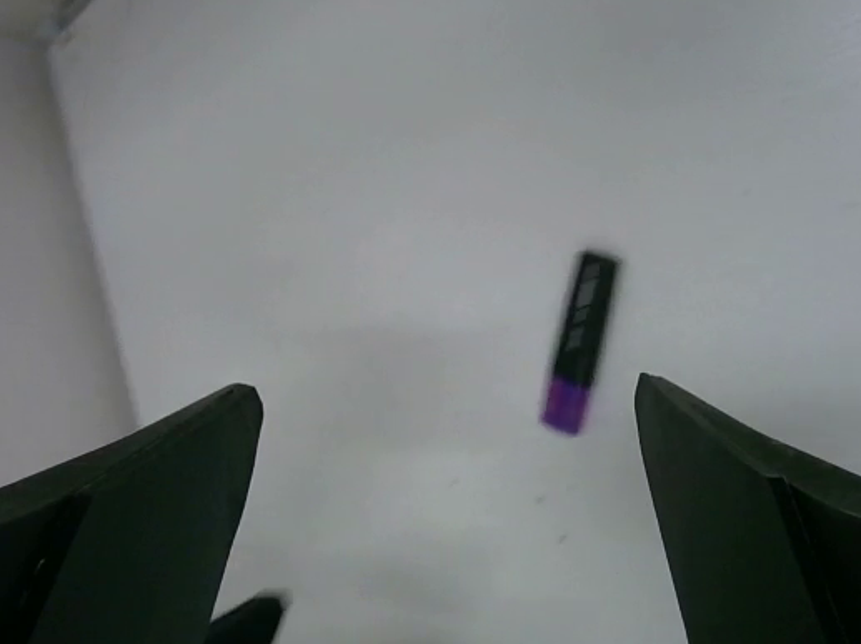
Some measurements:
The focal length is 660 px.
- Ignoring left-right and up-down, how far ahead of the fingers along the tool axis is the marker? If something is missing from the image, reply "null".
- 5.4 inches
